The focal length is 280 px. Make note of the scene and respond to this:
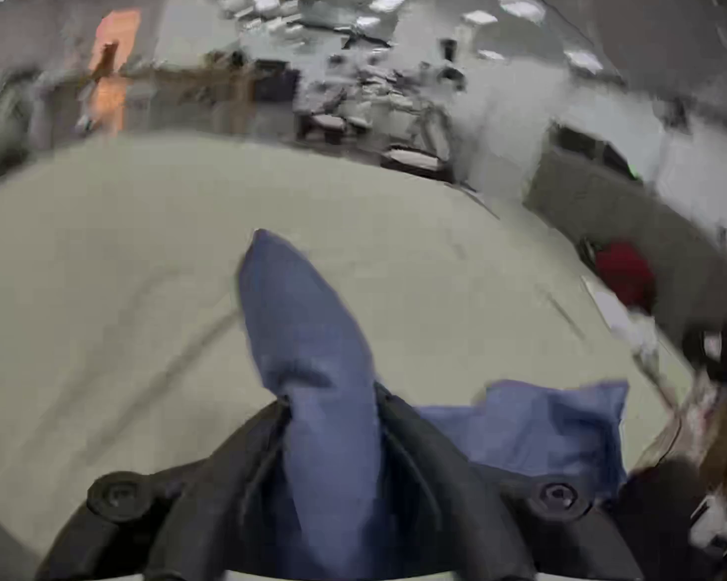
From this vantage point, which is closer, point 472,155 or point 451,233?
point 451,233

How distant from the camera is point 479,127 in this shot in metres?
2.947

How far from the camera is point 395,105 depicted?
332.0 centimetres

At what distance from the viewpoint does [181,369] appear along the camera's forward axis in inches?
8.20

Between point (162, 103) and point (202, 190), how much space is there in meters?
6.771

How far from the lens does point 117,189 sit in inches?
16.30

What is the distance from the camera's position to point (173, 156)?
634 mm

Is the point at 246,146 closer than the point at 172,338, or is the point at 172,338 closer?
the point at 172,338

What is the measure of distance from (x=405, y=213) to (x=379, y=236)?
17.7 cm

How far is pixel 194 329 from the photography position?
0.244 metres

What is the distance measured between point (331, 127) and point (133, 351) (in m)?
3.755

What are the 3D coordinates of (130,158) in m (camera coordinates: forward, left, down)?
(0.565, 0.673, -0.369)

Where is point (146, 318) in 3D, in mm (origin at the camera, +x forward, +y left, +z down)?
(231, 218, 35)

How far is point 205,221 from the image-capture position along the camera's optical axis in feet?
1.319

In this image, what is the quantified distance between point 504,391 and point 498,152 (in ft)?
10.665

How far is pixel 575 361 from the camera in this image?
358 mm

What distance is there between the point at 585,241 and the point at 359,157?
116.60 inches

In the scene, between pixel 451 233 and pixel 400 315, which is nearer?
pixel 400 315

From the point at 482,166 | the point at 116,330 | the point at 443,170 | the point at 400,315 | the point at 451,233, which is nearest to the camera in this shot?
the point at 116,330

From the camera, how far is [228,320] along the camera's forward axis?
268 millimetres

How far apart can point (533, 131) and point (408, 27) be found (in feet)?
13.192

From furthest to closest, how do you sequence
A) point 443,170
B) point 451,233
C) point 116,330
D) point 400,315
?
point 443,170, point 451,233, point 400,315, point 116,330

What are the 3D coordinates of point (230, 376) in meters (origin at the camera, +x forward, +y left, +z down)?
(0.221, 0.113, 0.078)
